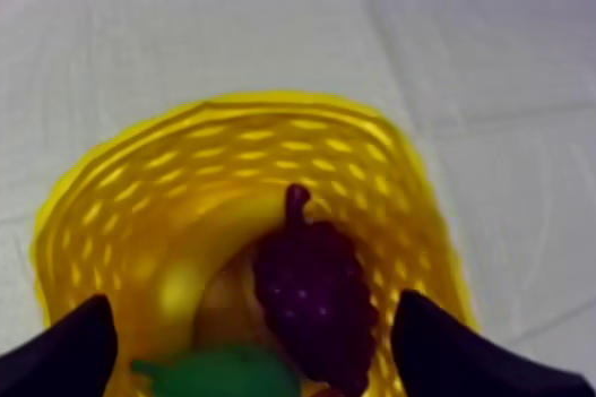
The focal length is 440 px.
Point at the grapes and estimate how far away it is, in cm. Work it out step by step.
Location: (314, 294)
Opposite edges: (264, 314), (365, 275)
Apparent size = sqrt((365 - 264)**2 + (314 - 275)**2) = 108 px
Real size ~ 6.1 cm
Depth = focal length * real size / apparent size = 440 * 6.1 / 108 = 24.9 cm
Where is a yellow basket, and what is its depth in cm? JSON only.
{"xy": [105, 226], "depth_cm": 20.3}
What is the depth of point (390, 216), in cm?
22.8
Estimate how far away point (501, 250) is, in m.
0.297
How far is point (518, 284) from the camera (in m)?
0.291
